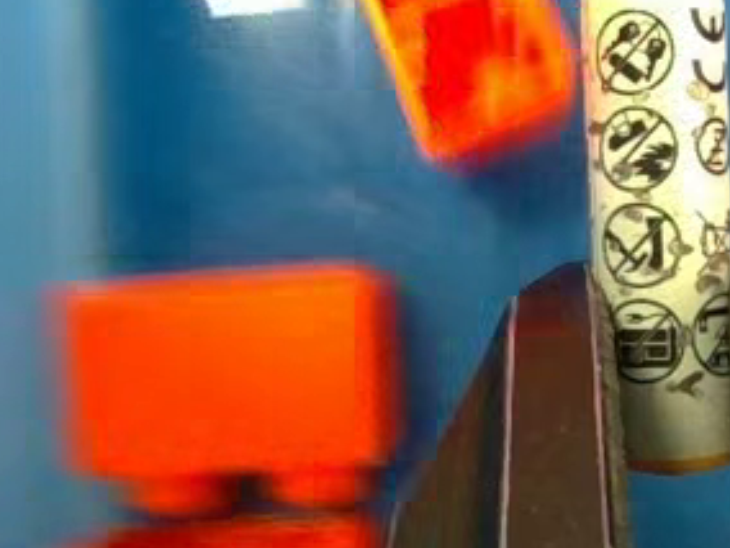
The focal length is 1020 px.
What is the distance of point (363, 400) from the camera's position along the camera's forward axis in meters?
0.11

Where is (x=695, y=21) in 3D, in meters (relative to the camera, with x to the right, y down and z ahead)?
(0.031, -0.024, 0.092)

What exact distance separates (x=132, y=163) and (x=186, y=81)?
12 millimetres

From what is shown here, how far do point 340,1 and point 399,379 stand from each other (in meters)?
0.05

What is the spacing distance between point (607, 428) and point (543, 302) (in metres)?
0.02

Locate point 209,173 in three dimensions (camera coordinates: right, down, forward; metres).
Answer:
(-0.018, -0.012, 0.126)

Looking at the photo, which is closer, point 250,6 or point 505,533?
point 505,533

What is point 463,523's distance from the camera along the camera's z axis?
6.8cm

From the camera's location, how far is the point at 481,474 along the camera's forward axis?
7.1 centimetres

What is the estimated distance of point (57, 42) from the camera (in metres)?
0.13

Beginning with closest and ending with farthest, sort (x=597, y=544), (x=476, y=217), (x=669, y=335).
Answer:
(x=597, y=544) < (x=669, y=335) < (x=476, y=217)

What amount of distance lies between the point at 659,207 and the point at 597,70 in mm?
15

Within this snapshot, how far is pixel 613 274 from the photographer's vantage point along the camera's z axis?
0.10 meters

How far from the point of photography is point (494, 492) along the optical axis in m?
0.07

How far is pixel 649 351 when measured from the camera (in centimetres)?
9.2

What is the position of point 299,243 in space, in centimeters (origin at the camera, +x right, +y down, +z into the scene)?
(-0.8, -0.4, 12.6)

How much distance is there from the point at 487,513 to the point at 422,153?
6.5 cm

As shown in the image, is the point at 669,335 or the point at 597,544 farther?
the point at 669,335

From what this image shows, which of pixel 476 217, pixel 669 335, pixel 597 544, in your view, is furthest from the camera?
pixel 476 217

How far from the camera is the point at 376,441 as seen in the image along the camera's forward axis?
110mm

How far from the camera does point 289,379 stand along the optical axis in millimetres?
110

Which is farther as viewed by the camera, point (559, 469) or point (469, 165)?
point (469, 165)

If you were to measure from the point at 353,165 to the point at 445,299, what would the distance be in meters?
0.02
